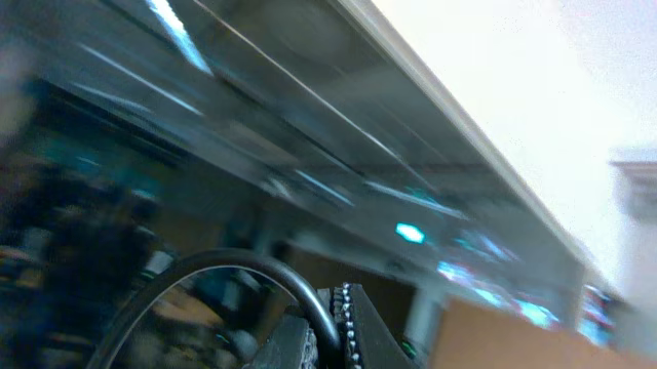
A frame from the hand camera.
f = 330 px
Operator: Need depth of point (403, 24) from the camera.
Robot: around 84.8 centimeters
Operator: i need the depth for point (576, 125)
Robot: around 175.0 centimeters
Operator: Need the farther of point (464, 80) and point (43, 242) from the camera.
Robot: point (43, 242)
